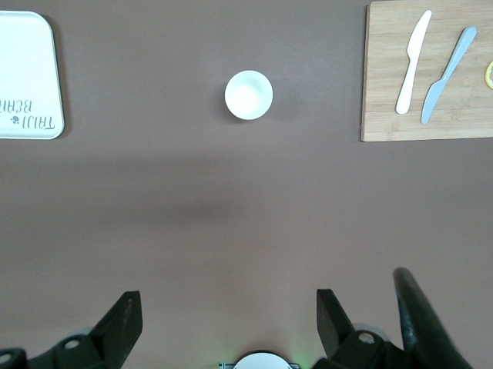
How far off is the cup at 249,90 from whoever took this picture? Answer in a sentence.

The range from the camera to the cup at 249,90 is 51.1 centimeters.

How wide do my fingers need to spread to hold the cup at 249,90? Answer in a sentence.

From the image, the width of the cup at 249,90 is estimated at 7.7 centimeters.

